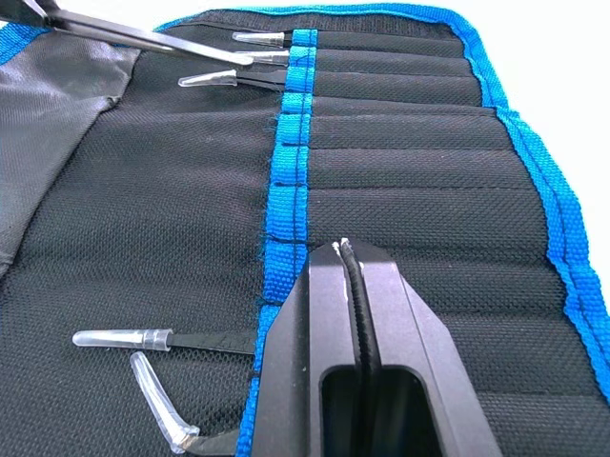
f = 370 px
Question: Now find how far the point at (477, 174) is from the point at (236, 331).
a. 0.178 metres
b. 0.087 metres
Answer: b. 0.087 metres

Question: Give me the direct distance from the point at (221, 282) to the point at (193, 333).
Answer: 0.016 metres

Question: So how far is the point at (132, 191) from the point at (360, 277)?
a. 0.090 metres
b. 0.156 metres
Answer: a. 0.090 metres

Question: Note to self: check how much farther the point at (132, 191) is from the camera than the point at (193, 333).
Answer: 0.025 metres

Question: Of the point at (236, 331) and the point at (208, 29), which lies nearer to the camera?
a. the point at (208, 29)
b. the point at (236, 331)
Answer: b. the point at (236, 331)

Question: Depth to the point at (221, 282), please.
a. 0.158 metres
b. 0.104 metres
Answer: b. 0.104 metres

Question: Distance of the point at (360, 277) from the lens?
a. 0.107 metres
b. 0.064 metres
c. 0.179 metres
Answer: b. 0.064 metres

